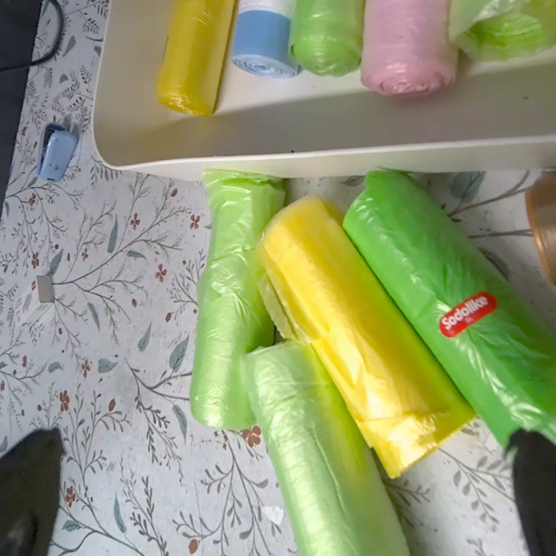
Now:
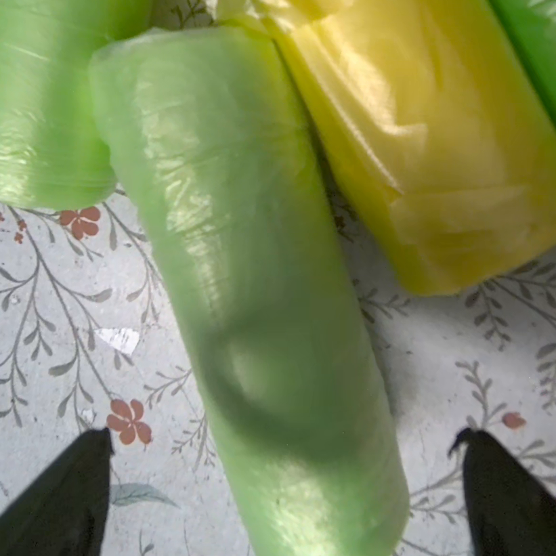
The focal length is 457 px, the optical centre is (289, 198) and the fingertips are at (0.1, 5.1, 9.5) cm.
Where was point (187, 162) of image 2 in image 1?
[275, 405]
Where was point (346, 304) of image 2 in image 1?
[369, 483]
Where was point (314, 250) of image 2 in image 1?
[343, 451]
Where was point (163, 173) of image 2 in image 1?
[267, 411]
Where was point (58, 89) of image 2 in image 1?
[231, 373]
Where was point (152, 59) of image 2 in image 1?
[259, 360]
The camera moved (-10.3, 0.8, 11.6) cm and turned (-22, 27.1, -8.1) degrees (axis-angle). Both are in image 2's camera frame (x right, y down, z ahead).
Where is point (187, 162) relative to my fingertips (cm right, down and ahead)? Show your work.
Match in image 1: (275, 405)
Lens distortion: small
With the camera's turn undone = (275, 405) rotated by (22, -27.1, 8.1) degrees = (29, 209)
Parallax in x = 29 - 187 = -158 px
Pixels from centre = 29 - 289 = -260 px
Depth = (focal length * move right - pixels from centre * move ahead) / parallax = (457 * (-10.3) - (-260) * 11.6) / (-158) = (-4707.1 - (-3016)) / (-158) = -1691.1 / (-158) = 10.7 cm
Right of the camera = (x - centre x) * depth / focal length = (187 - 289) * 10.7 / 457 = -2.4 cm
Down from the camera = (y - centre y) * depth / focal length = (162 - 198) * 10.7 / 457 = -0.8 cm
Offset = (right, down, depth) - fingertips = (-2.4, -0.8, 10.7) - (0.1, 5.1, 9.5) = (-2.5, -5.9, 1.2) cm
Between the fingers? no
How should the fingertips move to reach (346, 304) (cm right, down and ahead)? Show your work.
Match in image 1: (369, 483)
Lens distortion: small
With the camera's turn undone = (369, 483) rotated by (22, -27.1, 8.1) degrees = (124, 276)
Parallax in x = 124 - 346 = -222 px
Pixels from centre = 124 - 289 = -165 px
Depth = (focal length * move right - pixels from centre * move ahead) / parallax = (457 * (-10.3) - (-165) * 11.6) / (-222) = (-4707.1 - (-1914)) / (-222) = -2793.1 / (-222) = 12.6 cm
Right of the camera: about 1.6 cm
Down from the camera: about 2.7 cm
Offset = (right, down, depth) - fingertips = (1.6, 2.7, 12.6) - (0.1, 5.1, 9.5) = (1.5, -2.4, 3.1) cm
Between the fingers? no
